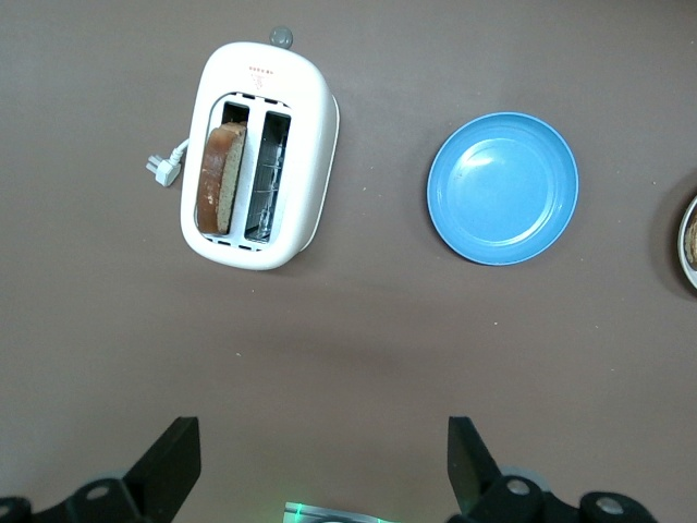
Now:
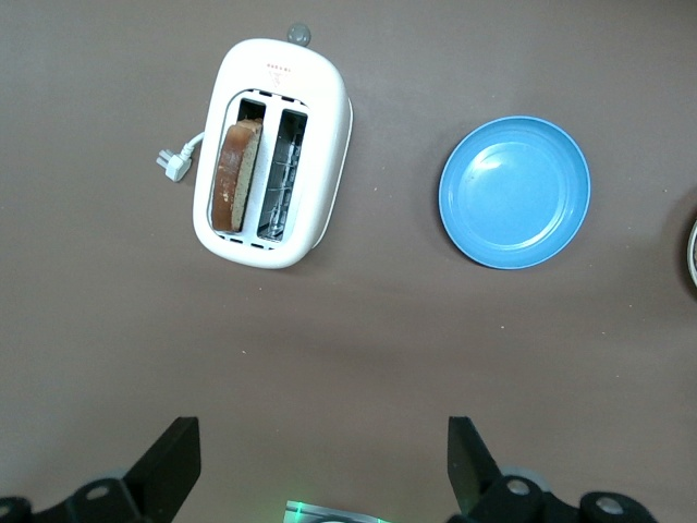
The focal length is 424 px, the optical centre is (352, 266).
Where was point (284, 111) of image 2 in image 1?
[268, 113]
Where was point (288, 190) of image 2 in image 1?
[276, 191]
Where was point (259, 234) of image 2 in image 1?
[247, 236]
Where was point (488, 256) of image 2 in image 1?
[479, 253]
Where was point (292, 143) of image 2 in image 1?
[279, 145]
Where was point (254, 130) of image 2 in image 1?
[237, 132]
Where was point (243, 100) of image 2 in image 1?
[227, 104]
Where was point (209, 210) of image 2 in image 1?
[195, 213]
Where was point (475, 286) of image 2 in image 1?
[467, 282]
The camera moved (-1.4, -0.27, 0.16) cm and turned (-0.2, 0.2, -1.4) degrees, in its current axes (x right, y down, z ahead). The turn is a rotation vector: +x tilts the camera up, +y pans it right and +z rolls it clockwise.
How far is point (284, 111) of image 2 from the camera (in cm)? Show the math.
In image 1: (268, 113)
Lens distortion: small
Corrected for the turn = (268, 113) rotated by (0.2, -0.2, 1.4) degrees = (270, 109)
Shift in x = 270 − 284 = -14 px
Pixels from centre = 270 − 352 = -82 px
Depth = (focal length × move right − pixels from centre × move ahead) / shift = (424 × (-1.4) − (-82) × 0.16) / (-14) = (-593.6 − (-13.12)) / (-14) = -580.48 / (-14) = 41.5 cm
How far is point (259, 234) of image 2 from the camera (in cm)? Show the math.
In image 1: (247, 236)
Lens distortion: small
Corrected for the turn = (247, 236) rotated by (0.2, -0.2, 1.4) degrees = (246, 232)
Shift in x = 246 − 259 = -13 px
Pixels from centre = 246 − 352 = -106 px
Depth = (focal length × move right − pixels from centre × move ahead) / shift = (424 × (-1.4) − (-106) × 0.16) / (-13) = (-593.6 − (-16.96)) / (-13) = -576.64 / (-13) = 44.4 cm
